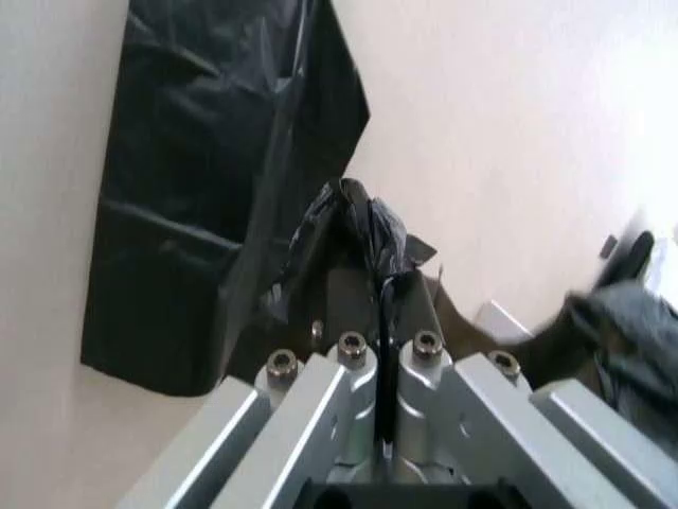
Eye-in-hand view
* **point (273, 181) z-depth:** 39 centimetres.
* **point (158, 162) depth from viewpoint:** 31 centimetres.
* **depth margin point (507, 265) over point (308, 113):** 64 centimetres.
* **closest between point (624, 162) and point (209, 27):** Point (209, 27).
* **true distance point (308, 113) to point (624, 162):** 119 centimetres.
